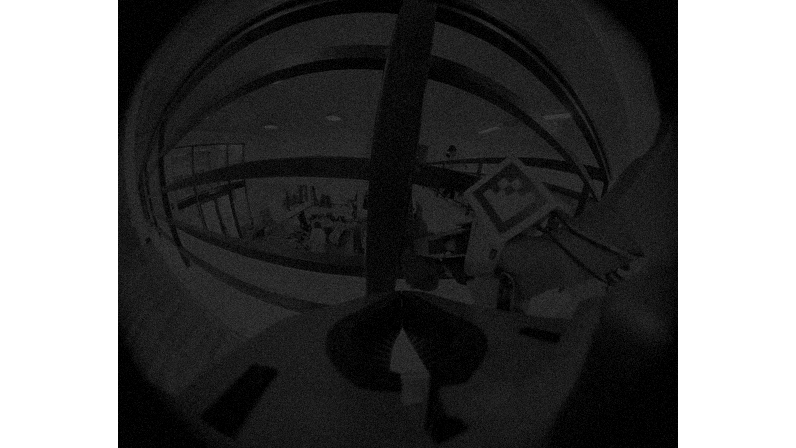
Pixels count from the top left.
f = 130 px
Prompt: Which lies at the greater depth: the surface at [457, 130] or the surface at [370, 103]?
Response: surface at [457, 130]

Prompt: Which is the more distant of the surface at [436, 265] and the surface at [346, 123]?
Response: surface at [346, 123]

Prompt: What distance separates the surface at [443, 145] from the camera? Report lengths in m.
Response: 5.46

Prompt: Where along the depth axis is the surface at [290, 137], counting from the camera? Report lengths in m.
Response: 4.54

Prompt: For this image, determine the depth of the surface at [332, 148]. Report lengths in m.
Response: 5.30

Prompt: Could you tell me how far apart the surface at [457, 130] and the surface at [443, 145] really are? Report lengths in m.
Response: 0.96

